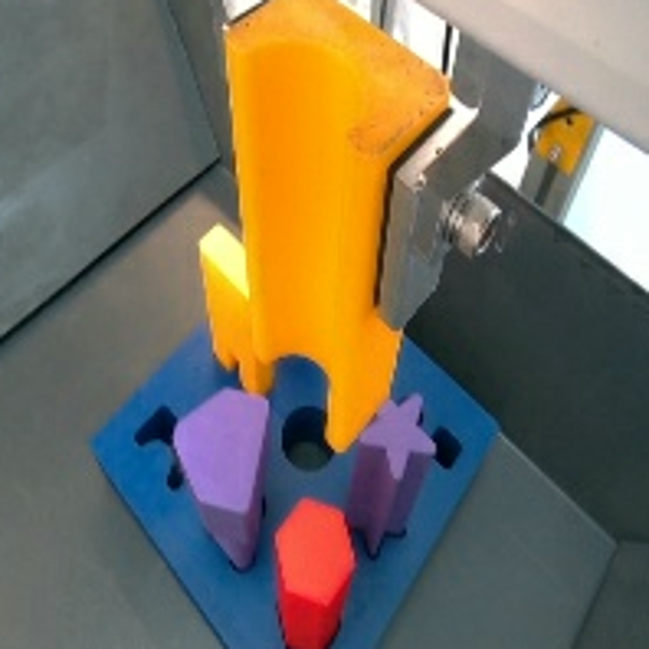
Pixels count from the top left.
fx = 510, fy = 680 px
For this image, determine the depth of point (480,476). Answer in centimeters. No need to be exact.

Roughly 45 centimeters

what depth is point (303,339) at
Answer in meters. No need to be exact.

Roughly 0.19 meters

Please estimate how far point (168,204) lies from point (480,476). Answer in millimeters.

Roughly 386 millimeters

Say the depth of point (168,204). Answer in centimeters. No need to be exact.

Roughly 56 centimeters

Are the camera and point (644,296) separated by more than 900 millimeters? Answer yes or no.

No

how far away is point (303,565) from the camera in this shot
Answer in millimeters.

Roughly 256 millimeters

